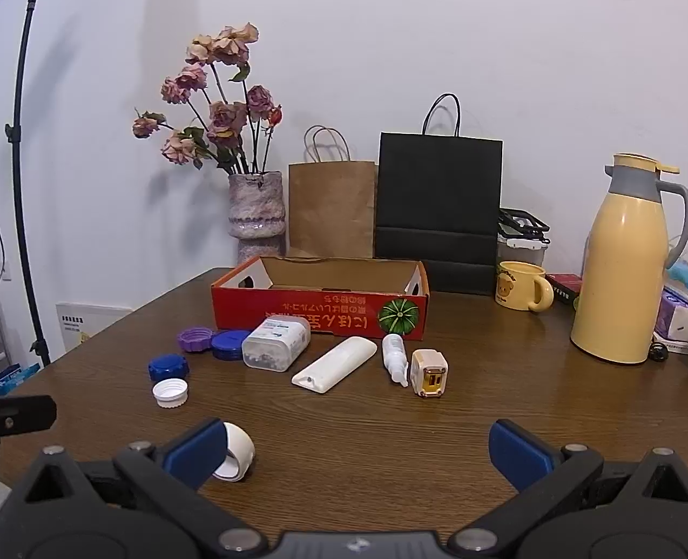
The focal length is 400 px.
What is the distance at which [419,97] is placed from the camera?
852 mm

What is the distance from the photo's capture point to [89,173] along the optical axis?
3.555ft

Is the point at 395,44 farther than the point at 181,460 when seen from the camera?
Yes

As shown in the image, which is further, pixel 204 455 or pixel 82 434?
pixel 82 434

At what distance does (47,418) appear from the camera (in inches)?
6.26

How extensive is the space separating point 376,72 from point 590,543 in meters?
0.969

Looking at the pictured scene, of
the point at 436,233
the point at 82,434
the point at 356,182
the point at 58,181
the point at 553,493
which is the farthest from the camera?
the point at 58,181

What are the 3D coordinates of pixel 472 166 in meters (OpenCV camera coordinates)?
(0.258, -0.235, 0.769)

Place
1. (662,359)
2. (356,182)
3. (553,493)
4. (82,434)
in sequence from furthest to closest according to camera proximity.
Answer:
(356,182), (662,359), (82,434), (553,493)

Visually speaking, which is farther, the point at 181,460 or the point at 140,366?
the point at 140,366

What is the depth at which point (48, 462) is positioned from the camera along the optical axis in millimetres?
65

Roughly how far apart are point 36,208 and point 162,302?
3.105ft

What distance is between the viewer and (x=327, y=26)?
84.3 cm

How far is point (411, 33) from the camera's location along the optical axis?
810 mm

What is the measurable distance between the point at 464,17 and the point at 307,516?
3.277 ft

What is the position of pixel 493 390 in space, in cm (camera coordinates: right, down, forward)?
(18.1, 13.1, 44.8)

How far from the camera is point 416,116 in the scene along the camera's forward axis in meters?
0.866

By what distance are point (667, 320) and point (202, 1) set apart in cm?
131.9

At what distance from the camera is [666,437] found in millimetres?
320

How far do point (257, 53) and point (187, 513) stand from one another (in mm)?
1061

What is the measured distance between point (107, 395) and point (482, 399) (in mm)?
454

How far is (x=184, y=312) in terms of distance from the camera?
2.294 feet

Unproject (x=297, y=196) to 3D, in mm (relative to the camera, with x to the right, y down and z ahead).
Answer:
(-110, -196, 932)
